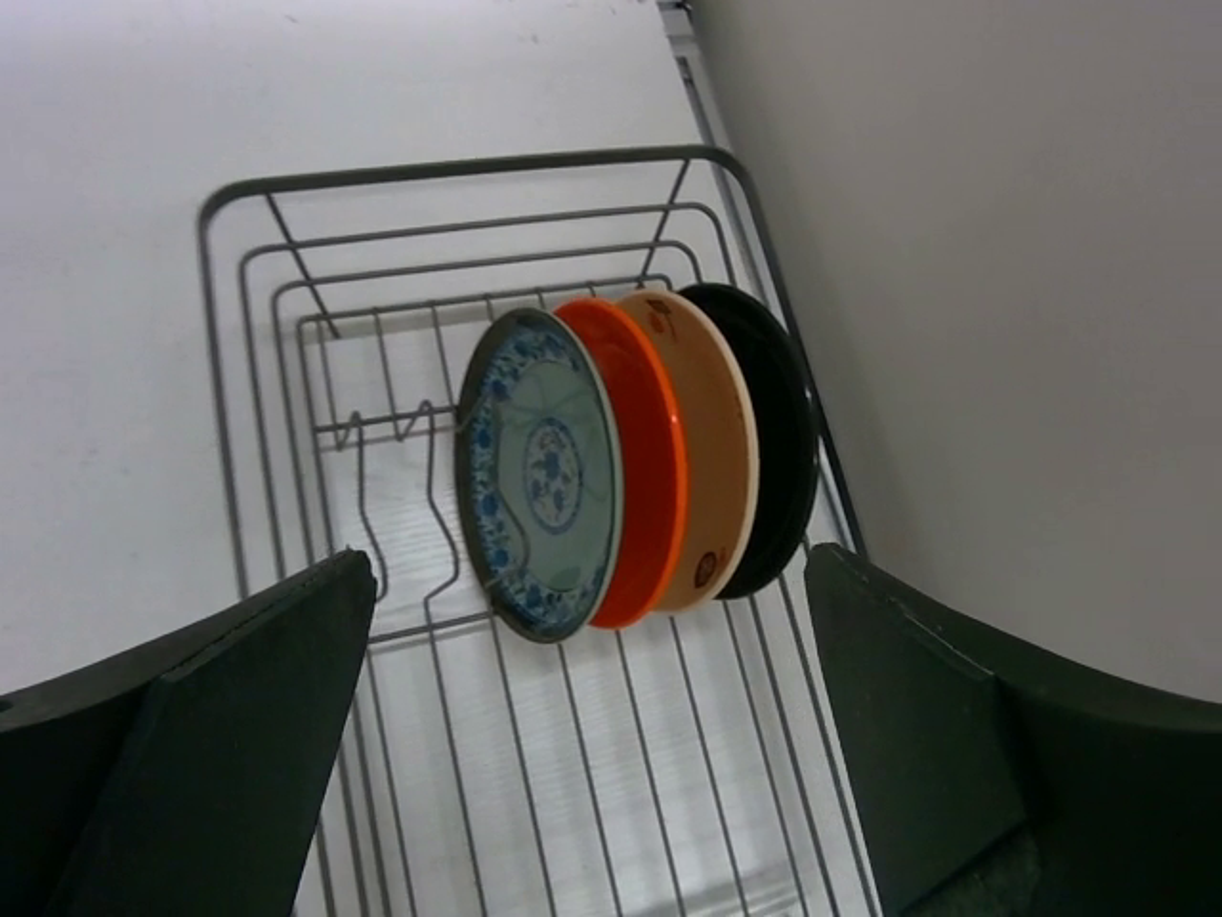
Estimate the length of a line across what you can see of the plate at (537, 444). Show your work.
Physical span ≈ 14.6 cm
Opposite edges: (528, 309), (549, 641)
Span in the image = √((549 − 528)² + (641 − 309)²) = 333 px
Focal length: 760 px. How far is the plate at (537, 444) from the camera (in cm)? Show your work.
Distance from the camera = focal length × physical span ÷ span in the image = 760 × 14.6 ÷ 333 = 33.3 cm
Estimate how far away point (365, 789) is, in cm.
36.4
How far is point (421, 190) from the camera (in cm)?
44.8
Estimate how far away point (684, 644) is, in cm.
41.3
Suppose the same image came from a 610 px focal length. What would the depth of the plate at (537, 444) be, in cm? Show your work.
Distance from the camera = focal length × physical span ÷ span in the image = 610 × 14.6 ÷ 333 = 26.7 cm
